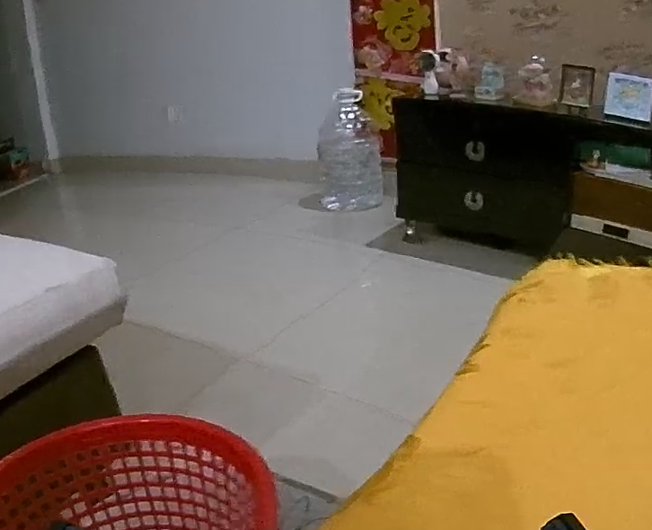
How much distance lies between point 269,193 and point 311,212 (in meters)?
0.335

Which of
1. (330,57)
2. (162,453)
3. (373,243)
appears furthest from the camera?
(330,57)

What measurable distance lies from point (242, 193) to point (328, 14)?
32.45 inches

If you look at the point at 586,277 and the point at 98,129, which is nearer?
the point at 586,277

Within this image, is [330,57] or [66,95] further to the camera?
[66,95]

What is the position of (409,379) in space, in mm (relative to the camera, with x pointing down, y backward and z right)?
(219, -1051, 162)

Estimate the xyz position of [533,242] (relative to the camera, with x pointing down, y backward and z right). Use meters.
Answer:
(-0.078, -1.444, 0.560)

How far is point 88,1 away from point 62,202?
1.228 meters

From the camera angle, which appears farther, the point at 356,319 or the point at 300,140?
the point at 300,140

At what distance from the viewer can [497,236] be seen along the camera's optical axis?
5.260 ft

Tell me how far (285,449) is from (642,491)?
2.300ft

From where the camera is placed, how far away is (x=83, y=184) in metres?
2.932

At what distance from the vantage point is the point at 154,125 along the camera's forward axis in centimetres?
285.3

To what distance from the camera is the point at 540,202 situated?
1.399 metres

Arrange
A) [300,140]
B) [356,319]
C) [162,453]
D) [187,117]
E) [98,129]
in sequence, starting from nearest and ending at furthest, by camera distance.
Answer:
[162,453] < [356,319] < [300,140] < [187,117] < [98,129]

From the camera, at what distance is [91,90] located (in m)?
3.047

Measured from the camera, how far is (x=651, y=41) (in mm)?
1404

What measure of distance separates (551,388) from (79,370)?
51.4cm

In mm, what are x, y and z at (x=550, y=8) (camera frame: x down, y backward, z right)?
(-857, -1555, 710)

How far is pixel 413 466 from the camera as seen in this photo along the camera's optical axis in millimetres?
306

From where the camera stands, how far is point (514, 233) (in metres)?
1.464

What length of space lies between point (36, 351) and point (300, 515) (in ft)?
1.058

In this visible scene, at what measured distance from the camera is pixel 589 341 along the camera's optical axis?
0.417 meters
